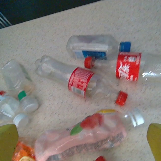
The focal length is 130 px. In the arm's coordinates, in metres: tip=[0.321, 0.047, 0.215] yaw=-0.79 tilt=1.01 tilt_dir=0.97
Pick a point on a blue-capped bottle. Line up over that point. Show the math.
Blue-capped bottle: at (94, 47)
Spot straight below the gripper: (108, 145)
Error right in the picture: about -0.009 m
Error up in the picture: about 0.220 m
Picture right, in the arm's axes = (cos(yaw), sin(yaw)) = (cos(-0.79), sin(-0.79)) = (0.704, -0.710)
Picture up, in the arm's axes = (-sin(yaw), cos(yaw)) = (0.710, 0.704)
Move = error right * picture right + error up * picture up = -0.009 * (0.704, -0.710) + 0.220 * (0.710, 0.704) = (0.150, 0.161) m
New position = tip + move = (0.321, 0.047) + (0.150, 0.161) = (0.471, 0.208) m
Length of the move = sqrt(0.150^2 + 0.161^2) = 0.220 m
Lined up before the move (within 0.02 m)? 0.220 >= 0.02, so no
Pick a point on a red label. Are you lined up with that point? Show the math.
Red label: at (80, 83)
Spot straight below the gripper: (108, 145)
Error right in the picture: about -0.046 m
Error up in the picture: about 0.124 m
Picture right, in the arm's axes = (cos(yaw), sin(yaw)) = (cos(-0.79), sin(-0.79)) = (0.704, -0.710)
Picture up, in the arm's axes = (-sin(yaw), cos(yaw)) = (0.710, 0.704)
Move = error right * picture right + error up * picture up = -0.046 * (0.704, -0.710) + 0.124 * (0.710, 0.704) = (0.056, 0.120) m
New position = tip + move = (0.321, 0.047) + (0.056, 0.120) = (0.377, 0.167) m
Length of the move = sqrt(0.056^2 + 0.120^2) = 0.132 m
Lined up (within 0.02 m)? 0.132 >= 0.02, so no
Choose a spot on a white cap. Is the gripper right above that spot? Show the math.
White cap: at (137, 117)
Spot straight below the gripper: (108, 145)
Error right in the picture: about 0.054 m
Error up in the picture: about 0.042 m
Picture right, in the arm's axes = (cos(yaw), sin(yaw)) = (cos(-0.79), sin(-0.79)) = (0.704, -0.710)
Picture up, in the arm's axes = (-sin(yaw), cos(yaw)) = (0.710, 0.704)
Move = error right * picture right + error up * picture up = 0.054 * (0.704, -0.710) + 0.042 * (0.710, 0.704) = (0.068, -0.009) m
New position = tip + move = (0.321, 0.047) + (0.068, -0.009) = (0.389, 0.038) m
Length of the move = sqrt(0.068^2 + (-0.009)^2) = 0.069 m
Lined up (within 0.02 m)? 0.069 >= 0.02, so no
